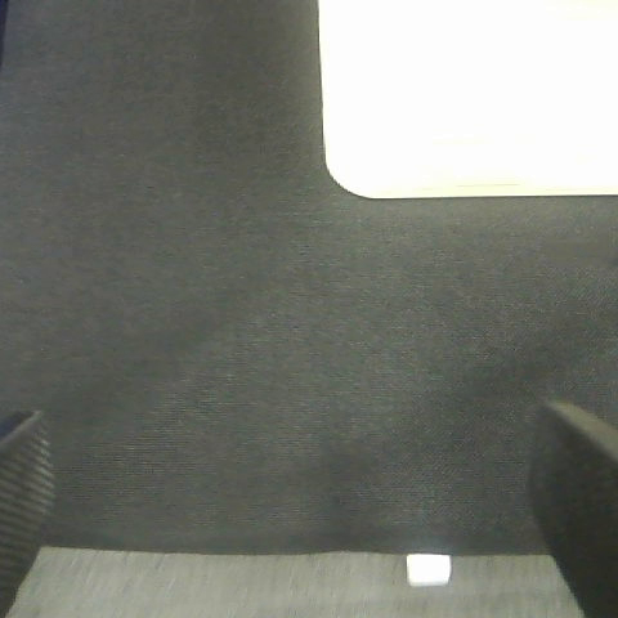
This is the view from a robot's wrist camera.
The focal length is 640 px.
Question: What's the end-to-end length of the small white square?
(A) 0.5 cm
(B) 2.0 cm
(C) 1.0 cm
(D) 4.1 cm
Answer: B

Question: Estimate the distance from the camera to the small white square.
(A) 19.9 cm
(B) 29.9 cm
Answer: B

